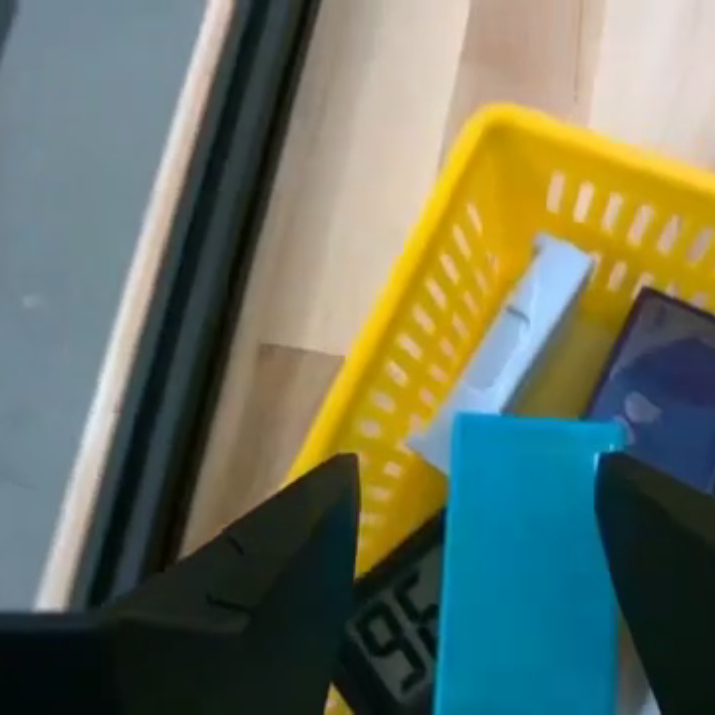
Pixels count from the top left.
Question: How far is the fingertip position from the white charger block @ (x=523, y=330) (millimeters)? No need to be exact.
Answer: Measured from the fingertips, the white charger block @ (x=523, y=330) is 52 mm away.

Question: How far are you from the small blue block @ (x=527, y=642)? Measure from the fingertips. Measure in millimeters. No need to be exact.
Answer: Distance from the fingertips to the small blue block @ (x=527, y=642): 35 mm.

